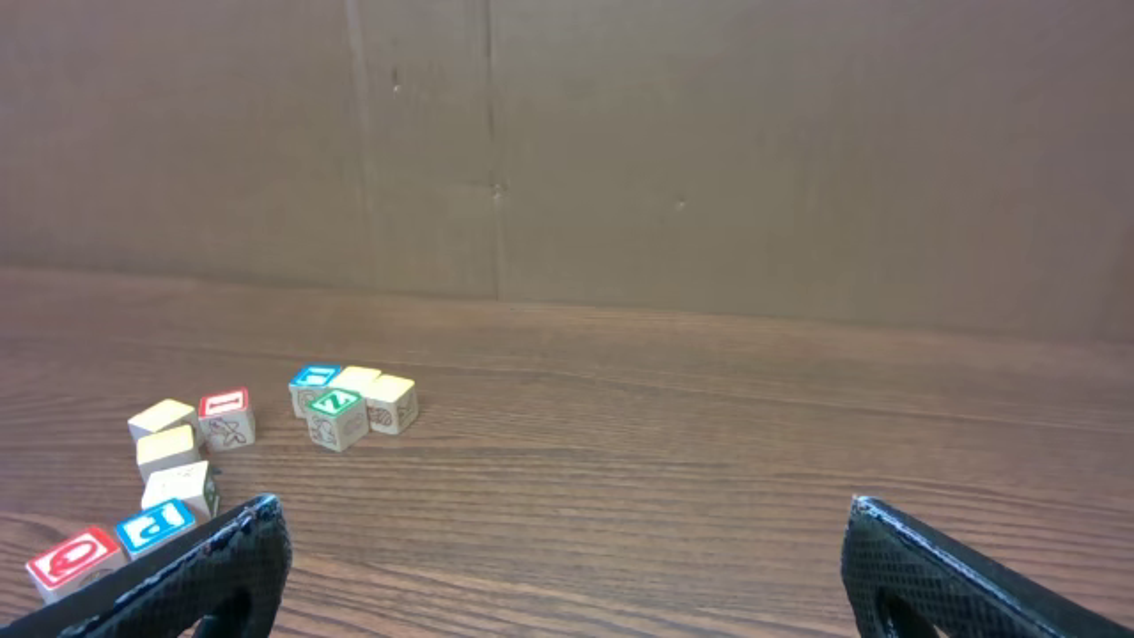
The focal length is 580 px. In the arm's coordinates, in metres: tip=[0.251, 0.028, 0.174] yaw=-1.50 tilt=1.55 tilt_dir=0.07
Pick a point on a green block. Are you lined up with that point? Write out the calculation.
Green block: pixel (332, 404)
Spot straight below the gripper: below the picture
Error right in the picture: about -0.161 m
Error up in the picture: about 0.265 m
Picture right, in the arm's axes = (cos(yaw), sin(yaw)) = (cos(-1.50), sin(-1.50)) = (0.071, -0.997)
Picture up, in the arm's axes = (-sin(yaw), cos(yaw)) = (0.997, 0.071)
Move = error right * picture right + error up * picture up = -0.161 * (0.071, -0.997) + 0.265 * (0.997, 0.071) = (0.253, 0.179) m
New position = tip + move = (0.251, 0.028) + (0.253, 0.179) = (0.504, 0.207) m
Length of the move = sqrt(0.253^2 + 0.179^2) = 0.310 m
Lined up (within 0.02 m)? 0.310 >= 0.02, so no
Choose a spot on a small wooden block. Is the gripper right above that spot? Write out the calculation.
Small wooden block: pixel (84, 557)
Spot straight below the gripper: below the picture
Error right in the picture: about -0.236 m
Error up in the picture: about 0.132 m
Picture right, in the arm's axes = (cos(yaw), sin(yaw)) = (cos(-1.50), sin(-1.50)) = (0.071, -0.997)
Picture up, in the arm's axes = (-sin(yaw), cos(yaw)) = (0.997, 0.071)
Move = error right * picture right + error up * picture up = -0.236 * (0.071, -0.997) + 0.132 * (0.997, 0.071) = (0.115, 0.245) m
New position = tip + move = (0.251, 0.028) + (0.115, 0.245) = (0.366, 0.273) m
Length of the move = sqrt(0.115^2 + 0.245^2) = 0.271 m
Lined up (within 0.02 m)? 0.271 >= 0.02, so no
